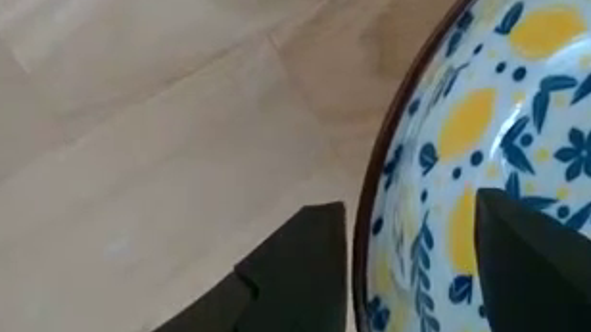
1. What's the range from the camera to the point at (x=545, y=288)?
I'd say 7.5 centimetres.
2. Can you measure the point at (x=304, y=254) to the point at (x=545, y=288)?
Close to 3.0 centimetres.
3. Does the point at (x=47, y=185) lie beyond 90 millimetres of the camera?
yes
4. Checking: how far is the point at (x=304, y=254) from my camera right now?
Around 8.1 centimetres.
